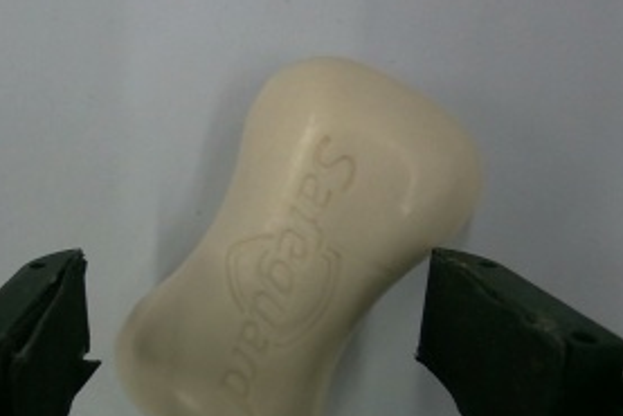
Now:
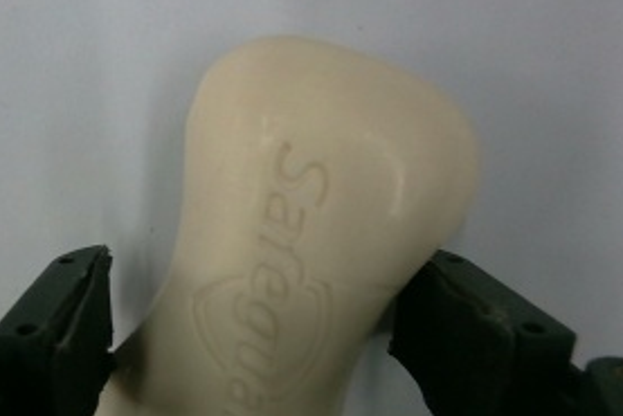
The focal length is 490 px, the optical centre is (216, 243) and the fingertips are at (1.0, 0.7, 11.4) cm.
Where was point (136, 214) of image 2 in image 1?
[185, 196]
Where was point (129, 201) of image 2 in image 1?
[179, 185]
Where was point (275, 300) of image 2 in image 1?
[294, 260]
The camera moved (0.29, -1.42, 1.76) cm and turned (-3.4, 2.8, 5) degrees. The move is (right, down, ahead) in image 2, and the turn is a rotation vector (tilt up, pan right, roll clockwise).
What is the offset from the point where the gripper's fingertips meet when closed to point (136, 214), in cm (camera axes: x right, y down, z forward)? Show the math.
In image 1: (185, 196)
Lens distortion: small
With the camera's turn undone = (185, 196) rotated by (3.4, -2.8, -5) degrees = (155, 170)
Disparity in y = 170 - 214 = -44 px
Pixels from centre = 170 - 243 = -73 px
Depth = (focal length * move down - pixels from centre * move ahead) / disparity = (490 * (-1.42) - (-73) * 1.76) / (-44) = (-695.8 - (-128.48)) / (-44) = -567.32 / (-44) = 12.9 cm
Right of the camera = (x - centre x) * depth / focal length = (136 - 216) * 12.9 / 490 = -2.1 cm
Down from the camera = (y - centre y) * depth / focal length = (214 - 243) * 12.9 / 490 = -0.8 cm
From the fingertips = (right, down, depth) - fingertips = (-2.1, -0.8, 12.9) - (1.0, 0.7, 11.4) = (-3.1, -1.5, 1.5) cm
Between the fingers? no
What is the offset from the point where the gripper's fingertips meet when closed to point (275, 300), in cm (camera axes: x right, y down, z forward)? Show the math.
In image 1: (294, 260)
Lens distortion: small
With the camera's turn undone = (294, 260) rotated by (3.4, -2.8, -5) degrees = (270, 225)
Disparity in y = 225 - 300 = -75 px
Pixels from centre = 225 - 243 = -18 px
Depth = (focal length * move down - pixels from centre * move ahead) / disparity = (490 * (-1.42) - (-18) * 1.76) / (-75) = (-695.8 - (-31.68)) / (-75) = -664.12 / (-75) = 8.9 cm
Right of the camera = (x - centre x) * depth / focal length = (275 - 216) * 8.9 / 490 = 1.1 cm
Down from the camera = (y - centre y) * depth / focal length = (300 - 243) * 8.9 / 490 = 1.0 cm
From the fingertips = (right, down, depth) - fingertips = (1.1, 1.0, 8.9) - (1.0, 0.7, 11.4) = (0.1, 0.3, -2.5) cm
Between the fingers? yes
